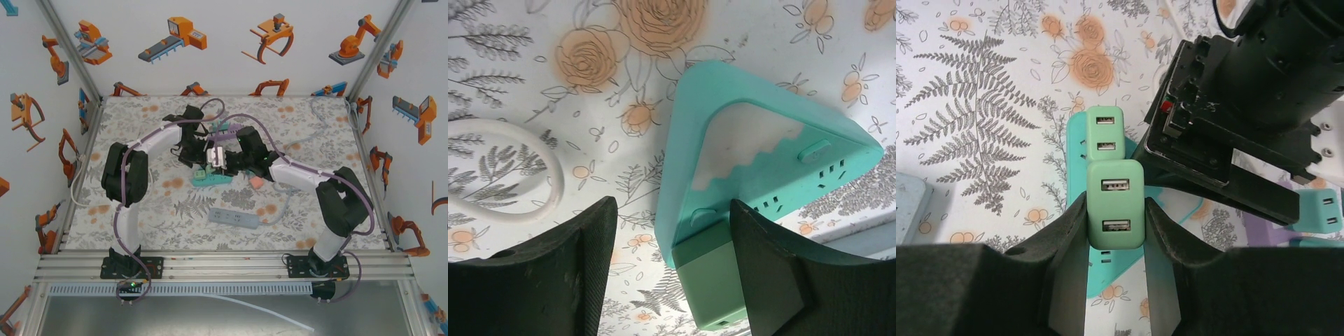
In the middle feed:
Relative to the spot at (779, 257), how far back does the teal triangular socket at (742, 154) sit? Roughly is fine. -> 45 mm
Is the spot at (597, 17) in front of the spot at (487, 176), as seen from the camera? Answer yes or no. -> Yes
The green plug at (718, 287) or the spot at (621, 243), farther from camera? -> The spot at (621, 243)
